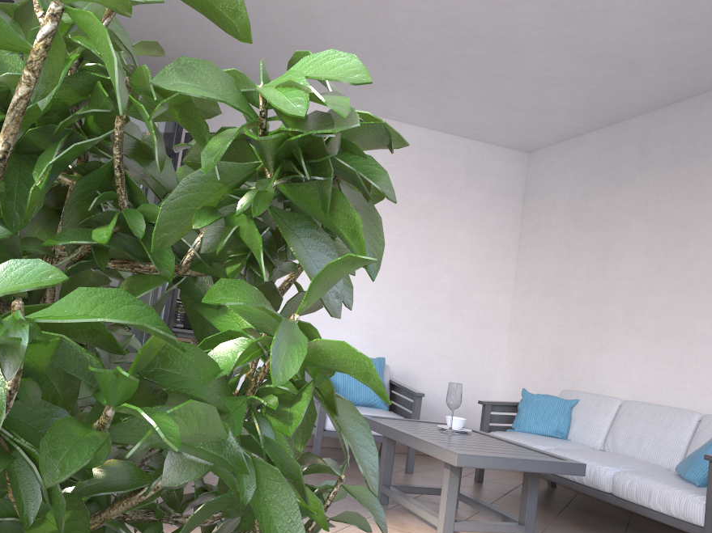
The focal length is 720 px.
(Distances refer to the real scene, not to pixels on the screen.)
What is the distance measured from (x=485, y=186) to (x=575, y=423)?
7.98 ft

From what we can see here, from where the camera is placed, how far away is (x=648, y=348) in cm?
508

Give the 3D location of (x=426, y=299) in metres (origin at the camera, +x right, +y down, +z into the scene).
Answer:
(0.63, 0.30, 6.43)

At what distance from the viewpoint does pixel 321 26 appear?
465 cm

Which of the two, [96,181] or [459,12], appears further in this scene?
[459,12]

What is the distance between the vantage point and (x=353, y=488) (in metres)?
0.42

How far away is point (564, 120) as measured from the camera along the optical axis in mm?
5851

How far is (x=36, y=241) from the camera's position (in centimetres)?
35

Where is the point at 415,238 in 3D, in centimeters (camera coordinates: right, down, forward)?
(53, -25, 642)

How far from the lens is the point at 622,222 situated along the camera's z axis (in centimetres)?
553

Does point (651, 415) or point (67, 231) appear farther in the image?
point (651, 415)

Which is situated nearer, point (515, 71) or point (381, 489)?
point (381, 489)

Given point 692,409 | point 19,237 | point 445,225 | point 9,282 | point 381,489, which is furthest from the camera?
point 445,225

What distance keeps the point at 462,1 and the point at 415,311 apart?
117 inches

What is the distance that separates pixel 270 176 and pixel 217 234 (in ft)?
0.13

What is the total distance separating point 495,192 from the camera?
22.1 ft

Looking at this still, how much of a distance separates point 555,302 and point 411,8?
296 cm

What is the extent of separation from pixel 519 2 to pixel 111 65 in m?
4.17

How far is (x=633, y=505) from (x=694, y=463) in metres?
0.39

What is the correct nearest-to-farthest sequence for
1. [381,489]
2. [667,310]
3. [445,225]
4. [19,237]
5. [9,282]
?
[9,282] → [19,237] → [381,489] → [667,310] → [445,225]

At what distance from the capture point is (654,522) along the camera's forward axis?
474cm

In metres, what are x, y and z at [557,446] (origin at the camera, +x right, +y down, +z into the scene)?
(1.35, 1.21, 4.85)

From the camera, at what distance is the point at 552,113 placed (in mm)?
5736
